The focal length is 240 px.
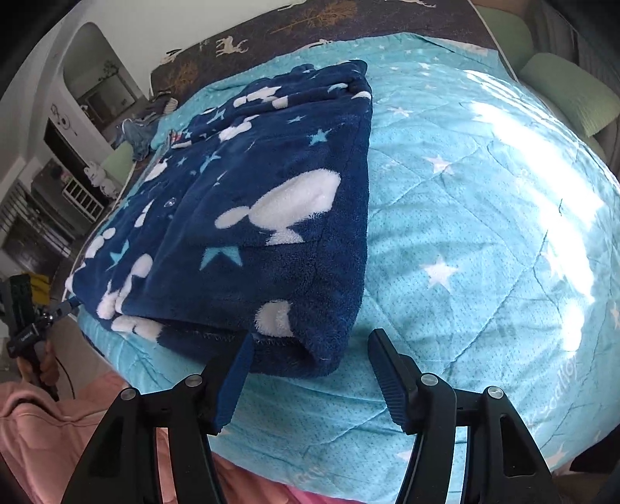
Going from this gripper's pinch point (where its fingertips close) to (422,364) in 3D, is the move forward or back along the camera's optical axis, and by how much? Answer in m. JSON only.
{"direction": "back", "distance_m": 0.026}

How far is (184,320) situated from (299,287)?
7.9cm

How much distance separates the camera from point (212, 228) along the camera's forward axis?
16.6 cm

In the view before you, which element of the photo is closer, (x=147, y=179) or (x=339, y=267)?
(x=339, y=267)

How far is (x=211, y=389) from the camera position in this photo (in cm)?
7.0

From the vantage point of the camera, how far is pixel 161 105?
90.3cm

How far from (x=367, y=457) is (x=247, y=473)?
0.08 meters

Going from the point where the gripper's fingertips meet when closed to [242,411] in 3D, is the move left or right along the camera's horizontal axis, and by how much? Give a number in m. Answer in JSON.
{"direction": "left", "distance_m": 0.041}

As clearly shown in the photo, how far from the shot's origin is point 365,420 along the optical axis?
0.321 feet

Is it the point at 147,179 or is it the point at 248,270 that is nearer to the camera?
the point at 248,270

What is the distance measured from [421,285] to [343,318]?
4.9 centimetres

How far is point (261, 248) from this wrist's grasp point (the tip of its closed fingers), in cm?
6.1

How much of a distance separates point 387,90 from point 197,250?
32.0 cm

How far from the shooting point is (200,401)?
65 mm

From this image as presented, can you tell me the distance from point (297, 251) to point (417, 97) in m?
0.27

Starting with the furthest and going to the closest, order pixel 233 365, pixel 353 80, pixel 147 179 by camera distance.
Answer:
1. pixel 147 179
2. pixel 353 80
3. pixel 233 365

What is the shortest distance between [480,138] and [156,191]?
0.40 metres

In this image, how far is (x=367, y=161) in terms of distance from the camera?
18.2 cm

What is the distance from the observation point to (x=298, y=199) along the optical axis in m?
0.15

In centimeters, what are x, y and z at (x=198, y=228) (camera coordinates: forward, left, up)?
(17.3, 8.9, 3.6)

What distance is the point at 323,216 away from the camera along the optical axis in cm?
13.7

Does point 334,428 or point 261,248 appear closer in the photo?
point 334,428

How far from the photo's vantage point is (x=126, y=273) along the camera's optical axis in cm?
18.9

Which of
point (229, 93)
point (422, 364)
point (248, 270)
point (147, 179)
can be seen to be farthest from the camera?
point (229, 93)

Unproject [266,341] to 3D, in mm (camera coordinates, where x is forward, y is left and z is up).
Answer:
(113, 22, -33)

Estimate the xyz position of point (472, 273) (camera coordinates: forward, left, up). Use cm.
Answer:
(11.6, -9.2, 0.0)

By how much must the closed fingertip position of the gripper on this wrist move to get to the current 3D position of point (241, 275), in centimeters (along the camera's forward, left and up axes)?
(0.8, 4.2, 3.5)
